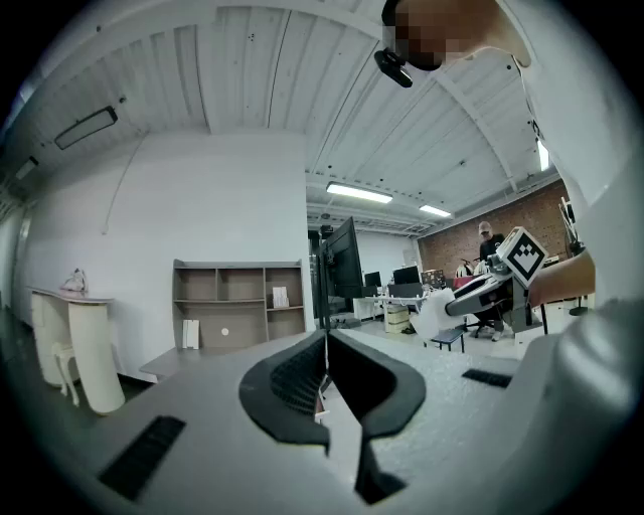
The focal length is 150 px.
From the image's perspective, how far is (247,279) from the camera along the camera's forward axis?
3.385 feet

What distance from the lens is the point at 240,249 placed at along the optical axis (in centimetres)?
105.2

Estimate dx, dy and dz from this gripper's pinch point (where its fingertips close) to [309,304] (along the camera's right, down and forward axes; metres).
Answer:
(-0.113, 0.321, 1.029)

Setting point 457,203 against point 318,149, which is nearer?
point 318,149

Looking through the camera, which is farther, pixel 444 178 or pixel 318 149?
pixel 444 178

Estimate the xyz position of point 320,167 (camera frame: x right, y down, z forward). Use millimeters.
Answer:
(-40, -1424, 2240)

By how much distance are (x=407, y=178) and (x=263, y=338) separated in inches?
131.85

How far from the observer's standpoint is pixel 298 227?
4.108 feet

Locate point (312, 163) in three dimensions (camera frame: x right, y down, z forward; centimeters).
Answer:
(-16.3, -143.5, 213.9)

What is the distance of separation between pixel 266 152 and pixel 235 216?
77.2 cm

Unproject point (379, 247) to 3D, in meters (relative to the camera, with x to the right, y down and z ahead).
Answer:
(1.728, -0.242, 4.453)

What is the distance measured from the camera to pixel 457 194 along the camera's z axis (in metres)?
2.98

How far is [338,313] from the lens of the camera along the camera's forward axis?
13.461 ft

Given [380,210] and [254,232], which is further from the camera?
[380,210]

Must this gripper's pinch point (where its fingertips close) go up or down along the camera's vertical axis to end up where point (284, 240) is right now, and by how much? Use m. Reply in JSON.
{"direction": "up", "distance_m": 0.173}

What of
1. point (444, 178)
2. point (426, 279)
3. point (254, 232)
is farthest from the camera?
point (444, 178)

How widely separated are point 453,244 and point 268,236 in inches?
220.66

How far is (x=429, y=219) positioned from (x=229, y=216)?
17.697 feet

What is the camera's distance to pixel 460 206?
140.93 inches

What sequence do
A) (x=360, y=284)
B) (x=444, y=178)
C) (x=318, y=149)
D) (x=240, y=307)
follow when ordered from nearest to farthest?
(x=240, y=307) → (x=360, y=284) → (x=318, y=149) → (x=444, y=178)

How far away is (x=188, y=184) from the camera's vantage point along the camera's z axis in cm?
98.6

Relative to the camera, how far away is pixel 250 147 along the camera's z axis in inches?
49.39

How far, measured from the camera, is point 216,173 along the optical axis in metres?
1.09

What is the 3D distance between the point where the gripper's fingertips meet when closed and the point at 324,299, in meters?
1.52

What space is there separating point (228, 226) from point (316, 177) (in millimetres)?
1822

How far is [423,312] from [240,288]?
3.572ft

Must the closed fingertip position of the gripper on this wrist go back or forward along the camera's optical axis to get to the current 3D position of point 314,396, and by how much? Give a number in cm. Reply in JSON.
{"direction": "back", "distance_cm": 2.6}
